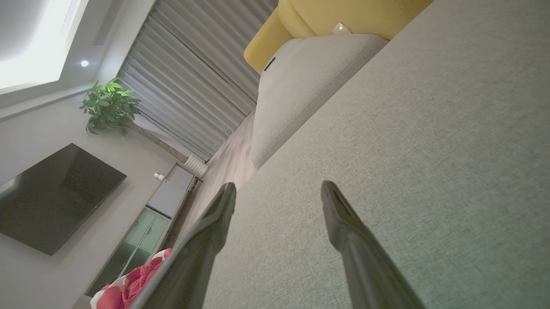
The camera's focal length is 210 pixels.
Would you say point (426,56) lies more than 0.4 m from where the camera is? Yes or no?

No

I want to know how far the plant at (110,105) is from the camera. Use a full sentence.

By my estimate, the plant at (110,105) is 2.92 m from the camera.

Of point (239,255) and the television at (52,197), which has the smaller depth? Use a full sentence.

Out of point (239,255) and the television at (52,197), closest to the camera is point (239,255).

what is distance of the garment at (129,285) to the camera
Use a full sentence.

Along the camera's viewing axis, the garment at (129,285) is 0.44 m out.

